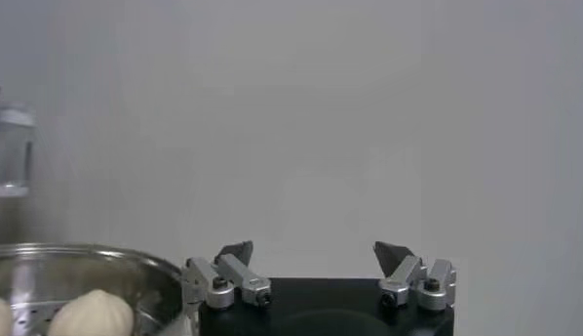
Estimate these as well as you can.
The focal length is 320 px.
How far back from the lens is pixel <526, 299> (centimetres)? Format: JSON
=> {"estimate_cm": 37.9}
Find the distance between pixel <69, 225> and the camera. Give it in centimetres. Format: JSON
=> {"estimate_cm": 82.1}
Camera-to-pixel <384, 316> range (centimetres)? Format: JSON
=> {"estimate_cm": 13.6}
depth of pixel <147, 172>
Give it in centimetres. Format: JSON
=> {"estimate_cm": 71.0}
